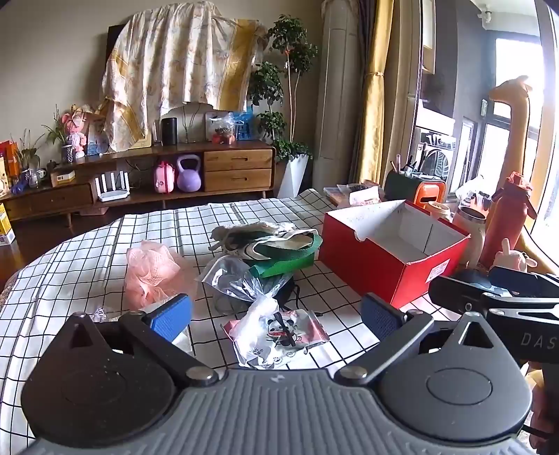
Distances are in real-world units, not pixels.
The point at 167,289 lies at a distance from the point at 316,37 of about two hundred ten centimetres.
By my estimate, the point at 215,435 is four centimetres from the camera.
A string stretched from the point at 380,85 to the point at 281,62 would measure seventy-three centimetres.
The depth of the point at 281,62 is one hundred sixty-two centimetres.
The distance from the camera to the point at 316,37 is one hundred sixty-one centimetres.
Measured from the camera, the closer of the point at 72,245 and the point at 167,289 is the point at 167,289.
The estimated depth of the point at 380,85 from the camera is one hundred fifty-two centimetres.
The distance between the camera and the point at 154,109 comes out to one hundred fifty-two centimetres.
